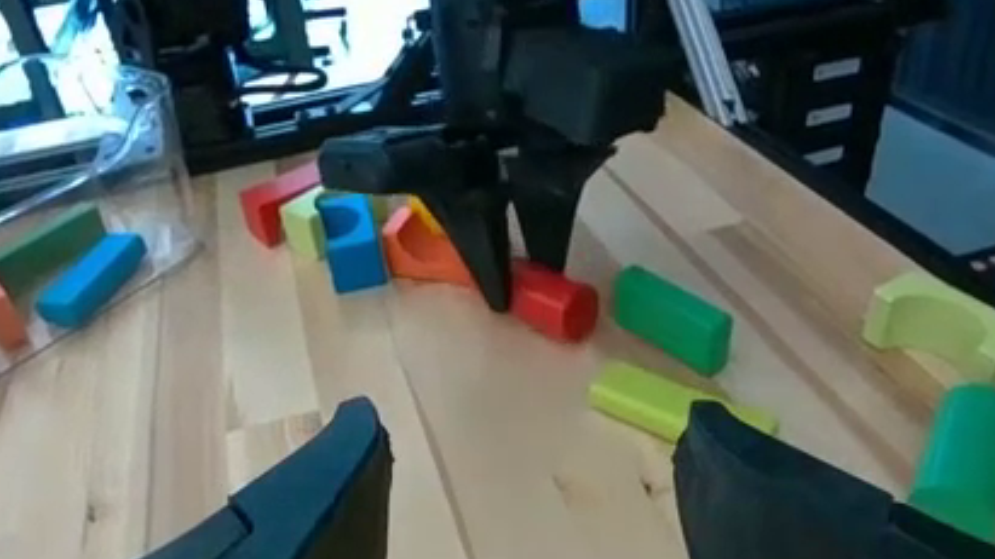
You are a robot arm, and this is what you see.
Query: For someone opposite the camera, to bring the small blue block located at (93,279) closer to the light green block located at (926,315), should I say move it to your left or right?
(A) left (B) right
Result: (A) left
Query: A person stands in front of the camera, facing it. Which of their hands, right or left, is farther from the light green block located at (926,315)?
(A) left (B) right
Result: (B) right
